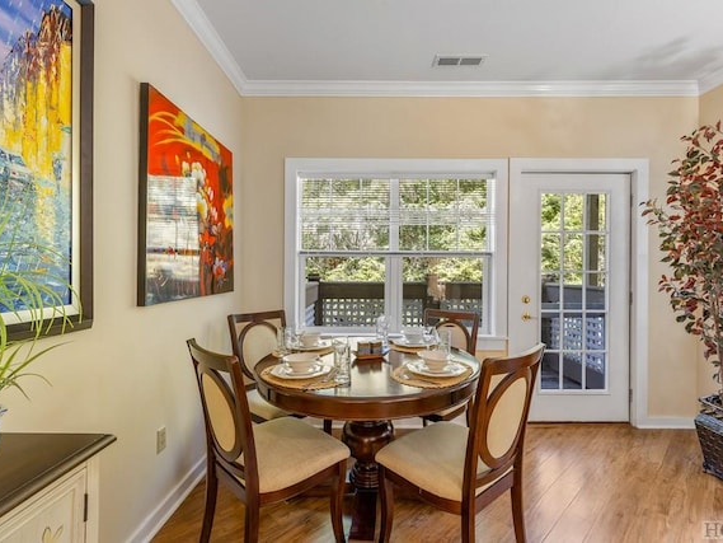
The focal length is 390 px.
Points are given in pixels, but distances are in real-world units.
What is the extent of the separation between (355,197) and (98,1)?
6.57ft

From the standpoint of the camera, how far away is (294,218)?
10.7 ft

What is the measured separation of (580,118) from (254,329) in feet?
9.92

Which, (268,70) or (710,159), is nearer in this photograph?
(710,159)

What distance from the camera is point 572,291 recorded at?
322cm

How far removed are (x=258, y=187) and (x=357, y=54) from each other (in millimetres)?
1272

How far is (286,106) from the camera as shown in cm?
325

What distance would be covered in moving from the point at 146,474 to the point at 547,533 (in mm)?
2013

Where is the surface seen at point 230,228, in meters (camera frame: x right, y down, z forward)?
(-0.94, -0.31, 2.90)

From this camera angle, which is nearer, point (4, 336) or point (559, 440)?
point (4, 336)

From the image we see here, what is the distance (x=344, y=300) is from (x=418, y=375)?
5.26 feet

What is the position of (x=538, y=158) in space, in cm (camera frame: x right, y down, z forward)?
(144, -92, 314)

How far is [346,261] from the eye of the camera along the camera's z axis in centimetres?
334

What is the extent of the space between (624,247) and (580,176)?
0.70 metres

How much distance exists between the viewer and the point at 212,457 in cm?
178

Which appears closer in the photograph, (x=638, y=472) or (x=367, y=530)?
(x=367, y=530)

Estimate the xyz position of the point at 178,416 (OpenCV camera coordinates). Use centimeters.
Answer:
(-102, 81, 225)

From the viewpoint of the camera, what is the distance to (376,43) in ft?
8.53

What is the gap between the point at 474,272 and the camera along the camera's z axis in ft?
10.8

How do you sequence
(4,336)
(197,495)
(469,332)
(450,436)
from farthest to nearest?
1. (469,332)
2. (197,495)
3. (450,436)
4. (4,336)

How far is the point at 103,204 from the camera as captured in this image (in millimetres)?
1657

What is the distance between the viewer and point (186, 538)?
1979 millimetres

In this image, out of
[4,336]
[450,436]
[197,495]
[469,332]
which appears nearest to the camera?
[4,336]
